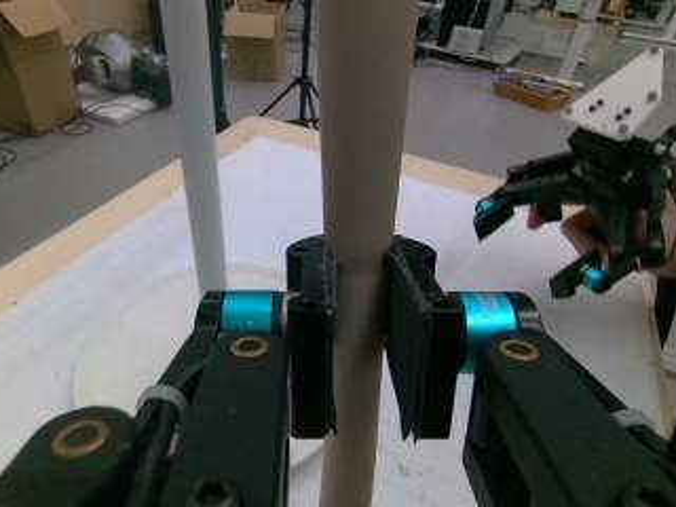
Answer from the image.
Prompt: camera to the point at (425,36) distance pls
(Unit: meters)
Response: 3.221 meters

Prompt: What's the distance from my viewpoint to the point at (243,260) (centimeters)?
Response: 45.1 centimeters

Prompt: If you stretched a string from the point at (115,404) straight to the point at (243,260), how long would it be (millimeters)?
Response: 188 millimeters

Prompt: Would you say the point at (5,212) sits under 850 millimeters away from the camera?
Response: no

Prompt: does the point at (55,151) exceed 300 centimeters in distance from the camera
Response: no

